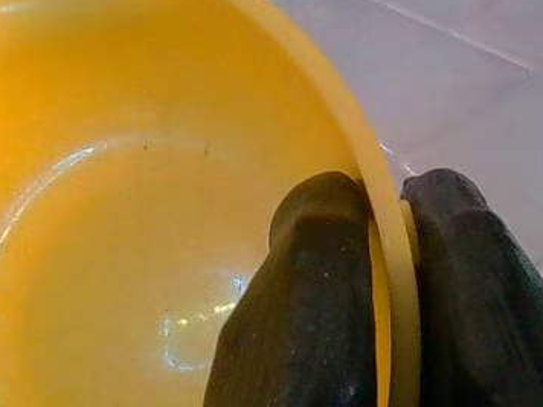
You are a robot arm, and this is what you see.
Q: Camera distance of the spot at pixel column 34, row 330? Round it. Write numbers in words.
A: Fourteen centimetres.
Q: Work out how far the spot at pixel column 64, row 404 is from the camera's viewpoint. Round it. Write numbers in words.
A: Fourteen centimetres.
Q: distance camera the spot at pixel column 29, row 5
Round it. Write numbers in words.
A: Twelve centimetres.
